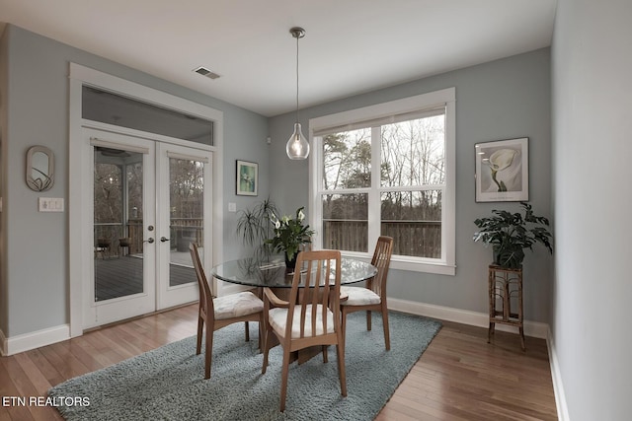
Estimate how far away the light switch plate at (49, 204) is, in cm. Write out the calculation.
Opposite edges: (38, 204), (64, 204)
Actual size: about 23.9 cm
Size in the image = 64 - 38 = 26 px
Focal length: about 310 px
Depth = focal length * actual size / size in the image = 310 * 23.9 / 26 = 285.0 cm
